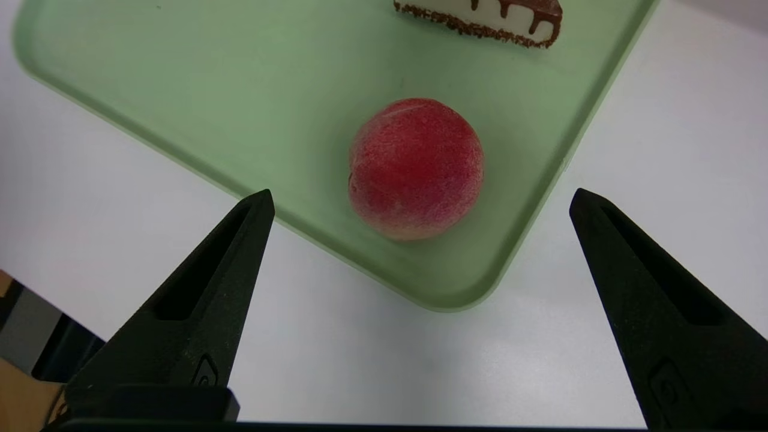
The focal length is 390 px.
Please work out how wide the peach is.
Approximately 65 millimetres
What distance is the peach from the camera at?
Approximately 170 millimetres
